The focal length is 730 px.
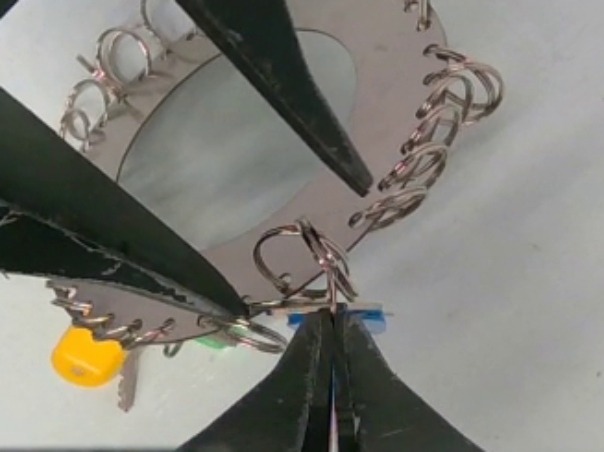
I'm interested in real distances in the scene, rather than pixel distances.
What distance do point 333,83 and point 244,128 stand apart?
0.04 m

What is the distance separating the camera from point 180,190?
271 millimetres

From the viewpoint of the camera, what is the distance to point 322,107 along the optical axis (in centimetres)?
14.3

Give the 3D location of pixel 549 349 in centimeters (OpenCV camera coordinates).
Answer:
(9.1, 4.5, 25.9)

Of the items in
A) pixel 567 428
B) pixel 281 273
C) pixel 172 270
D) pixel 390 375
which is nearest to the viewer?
pixel 390 375

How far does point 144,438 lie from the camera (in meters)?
0.27

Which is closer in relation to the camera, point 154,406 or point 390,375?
point 390,375

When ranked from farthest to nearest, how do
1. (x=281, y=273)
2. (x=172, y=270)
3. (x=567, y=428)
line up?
1. (x=567, y=428)
2. (x=281, y=273)
3. (x=172, y=270)

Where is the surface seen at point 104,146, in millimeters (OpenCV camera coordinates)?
(-73, -29, 274)

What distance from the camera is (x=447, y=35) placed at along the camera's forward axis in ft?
0.88

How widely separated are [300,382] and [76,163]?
0.254ft

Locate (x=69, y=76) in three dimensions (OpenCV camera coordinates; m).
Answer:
(-0.087, -0.056, 0.277)

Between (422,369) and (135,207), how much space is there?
0.461 feet

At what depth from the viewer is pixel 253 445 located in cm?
8.1

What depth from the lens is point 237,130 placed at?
0.27m

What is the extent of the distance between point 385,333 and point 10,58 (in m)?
0.17

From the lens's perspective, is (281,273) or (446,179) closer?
(281,273)

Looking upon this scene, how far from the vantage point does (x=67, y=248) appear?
13.0cm

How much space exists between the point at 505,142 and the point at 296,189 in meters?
0.08

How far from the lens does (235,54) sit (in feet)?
0.41

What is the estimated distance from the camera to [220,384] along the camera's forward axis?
266 millimetres

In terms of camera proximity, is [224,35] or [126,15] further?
[126,15]

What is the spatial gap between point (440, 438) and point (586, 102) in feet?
0.70
